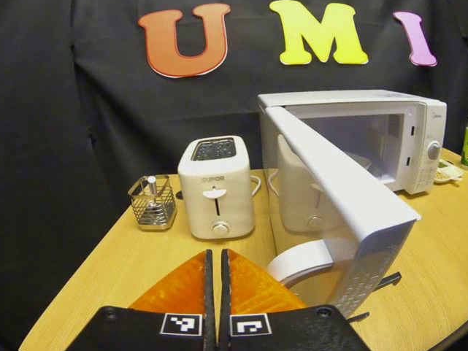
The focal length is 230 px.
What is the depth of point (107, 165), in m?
0.71
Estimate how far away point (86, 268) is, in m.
0.31
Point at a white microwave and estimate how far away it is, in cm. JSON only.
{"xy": [416, 128], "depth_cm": 34.7}
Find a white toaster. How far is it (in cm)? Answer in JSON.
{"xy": [217, 186], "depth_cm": 34.1}
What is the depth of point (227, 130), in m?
0.70
